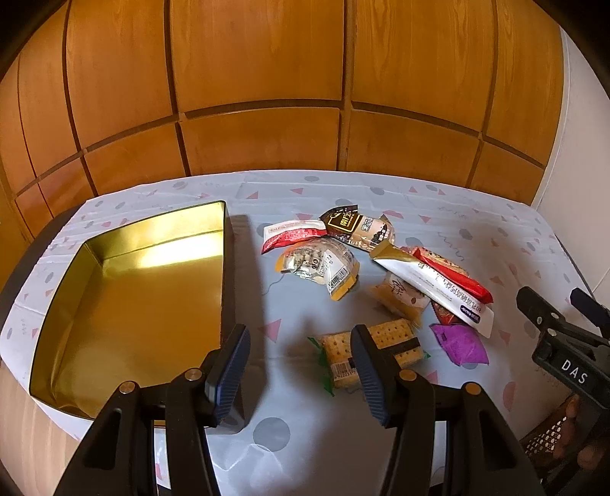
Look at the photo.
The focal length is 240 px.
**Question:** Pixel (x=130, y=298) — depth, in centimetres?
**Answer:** ~23.4 centimetres

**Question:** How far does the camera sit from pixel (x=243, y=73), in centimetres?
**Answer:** ~33.9 centimetres

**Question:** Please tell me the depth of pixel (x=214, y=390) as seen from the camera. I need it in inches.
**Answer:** ~2.6 inches

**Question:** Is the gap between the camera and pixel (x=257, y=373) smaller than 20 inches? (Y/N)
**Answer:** Y

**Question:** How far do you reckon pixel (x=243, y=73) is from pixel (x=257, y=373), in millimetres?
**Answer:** ~503 millimetres

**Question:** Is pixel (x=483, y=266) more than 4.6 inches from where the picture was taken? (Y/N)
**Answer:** Y

